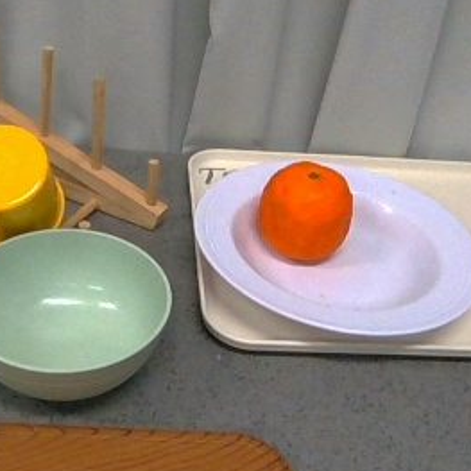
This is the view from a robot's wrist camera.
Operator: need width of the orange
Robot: 7.2 centimetres.
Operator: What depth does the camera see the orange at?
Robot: 55.1 centimetres.
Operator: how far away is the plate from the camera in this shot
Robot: 59.4 centimetres.
